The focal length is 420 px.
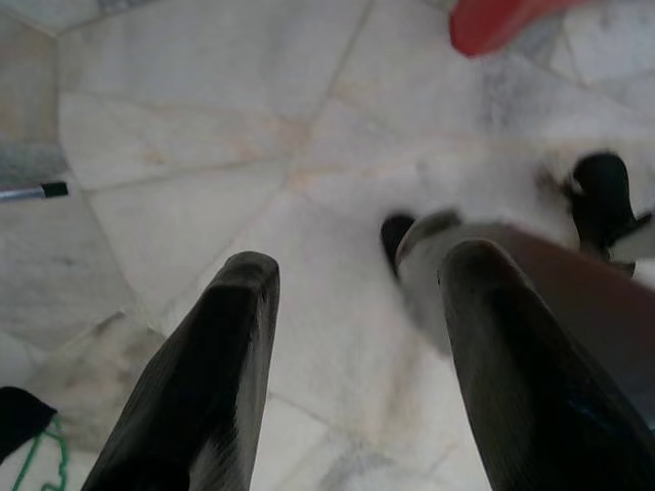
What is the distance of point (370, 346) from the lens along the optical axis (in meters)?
0.648

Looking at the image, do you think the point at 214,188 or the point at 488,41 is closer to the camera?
the point at 488,41

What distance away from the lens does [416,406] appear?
65.6cm

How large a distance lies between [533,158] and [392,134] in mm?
208

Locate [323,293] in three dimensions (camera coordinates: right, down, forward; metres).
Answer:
(-0.011, 0.074, 0.645)

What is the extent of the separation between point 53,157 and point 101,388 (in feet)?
1.265

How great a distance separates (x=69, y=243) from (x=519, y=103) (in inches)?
28.30

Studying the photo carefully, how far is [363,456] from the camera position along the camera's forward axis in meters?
0.680

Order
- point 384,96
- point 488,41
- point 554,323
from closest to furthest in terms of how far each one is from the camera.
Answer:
point 554,323 < point 488,41 < point 384,96

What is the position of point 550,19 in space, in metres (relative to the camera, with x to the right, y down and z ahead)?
(0.305, -0.313, 0.576)

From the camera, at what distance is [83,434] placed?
725 mm

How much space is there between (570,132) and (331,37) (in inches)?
14.56

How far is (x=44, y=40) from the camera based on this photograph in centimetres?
61.5

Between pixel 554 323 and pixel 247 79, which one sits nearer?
pixel 554 323

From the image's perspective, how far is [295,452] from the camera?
69.1cm

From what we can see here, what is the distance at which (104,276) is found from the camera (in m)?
0.665

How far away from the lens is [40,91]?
62.8cm

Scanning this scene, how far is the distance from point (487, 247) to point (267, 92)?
0.572 metres

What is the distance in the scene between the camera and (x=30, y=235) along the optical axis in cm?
66.6

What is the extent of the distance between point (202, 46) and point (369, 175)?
30.7 cm

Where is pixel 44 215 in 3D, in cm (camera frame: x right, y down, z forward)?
(-45.3, -4.7, 65.7)

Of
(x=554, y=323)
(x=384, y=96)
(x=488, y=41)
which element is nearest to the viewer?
(x=554, y=323)

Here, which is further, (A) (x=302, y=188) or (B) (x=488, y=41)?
(A) (x=302, y=188)
